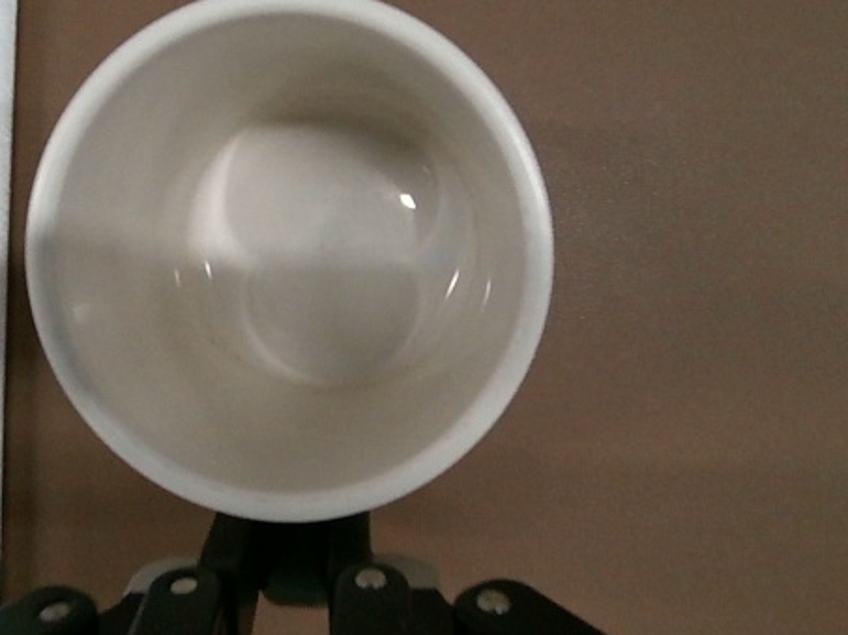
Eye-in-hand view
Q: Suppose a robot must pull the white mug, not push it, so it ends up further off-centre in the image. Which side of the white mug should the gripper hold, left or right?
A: Left.
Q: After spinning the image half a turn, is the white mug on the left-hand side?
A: No.
